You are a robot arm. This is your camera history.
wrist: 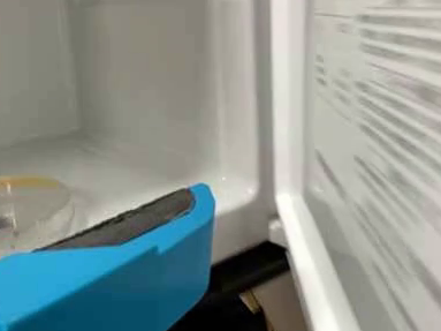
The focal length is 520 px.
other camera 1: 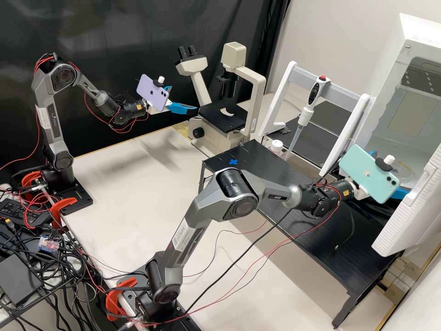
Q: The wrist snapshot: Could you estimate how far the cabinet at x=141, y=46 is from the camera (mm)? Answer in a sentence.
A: From the lens, the cabinet at x=141, y=46 is about 368 mm away.
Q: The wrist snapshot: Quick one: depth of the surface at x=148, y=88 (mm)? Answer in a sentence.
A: Seen from the camera, the surface at x=148, y=88 lies at a depth of 373 mm.
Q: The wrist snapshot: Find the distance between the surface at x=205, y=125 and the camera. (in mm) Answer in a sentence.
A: Looking through the camera, the surface at x=205, y=125 is about 323 mm away.
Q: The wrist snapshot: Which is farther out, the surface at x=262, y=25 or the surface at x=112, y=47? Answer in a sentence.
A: Given the surface at x=262, y=25 and the surface at x=112, y=47, the farther one from the lens is the surface at x=112, y=47.
